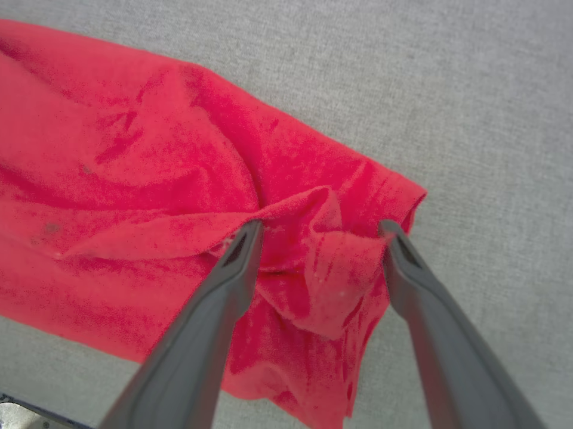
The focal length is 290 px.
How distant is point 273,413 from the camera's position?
0.14m

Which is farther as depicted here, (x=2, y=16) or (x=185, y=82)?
(x=2, y=16)

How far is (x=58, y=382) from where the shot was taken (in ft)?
0.52

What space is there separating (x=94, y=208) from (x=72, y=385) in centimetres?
9.3

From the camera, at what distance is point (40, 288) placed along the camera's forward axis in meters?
0.15

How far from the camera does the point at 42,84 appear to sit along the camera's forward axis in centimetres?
14.6

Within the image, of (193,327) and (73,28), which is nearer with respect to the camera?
(193,327)

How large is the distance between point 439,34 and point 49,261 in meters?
0.23

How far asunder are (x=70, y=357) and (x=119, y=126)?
119 millimetres

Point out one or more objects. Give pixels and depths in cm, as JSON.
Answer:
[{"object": "garment", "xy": [113, 167], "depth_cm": 14.2}]

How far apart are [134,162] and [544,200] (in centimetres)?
20.2

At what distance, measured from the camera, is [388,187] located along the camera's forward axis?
129 mm

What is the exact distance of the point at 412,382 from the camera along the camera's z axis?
0.447 feet

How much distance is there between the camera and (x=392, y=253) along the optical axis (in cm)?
8.7

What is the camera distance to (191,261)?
0.14 m

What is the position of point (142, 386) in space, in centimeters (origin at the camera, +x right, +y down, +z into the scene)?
(-2.7, 3.3, 5.8)

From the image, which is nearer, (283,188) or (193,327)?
(193,327)

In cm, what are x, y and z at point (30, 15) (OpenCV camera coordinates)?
(-13.8, -10.8, 16.2)
